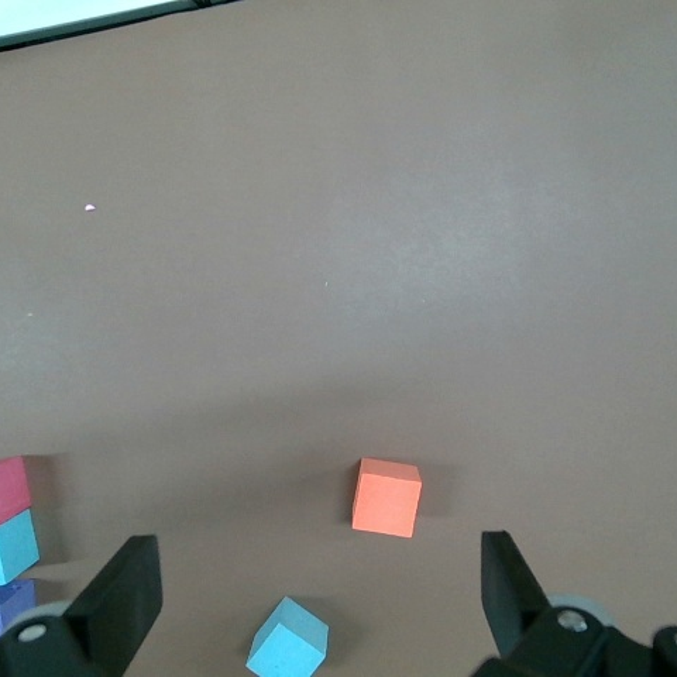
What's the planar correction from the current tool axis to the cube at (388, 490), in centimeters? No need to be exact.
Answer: Right: 4 cm and down: 14 cm
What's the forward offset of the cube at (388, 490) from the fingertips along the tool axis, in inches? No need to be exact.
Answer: 15 in
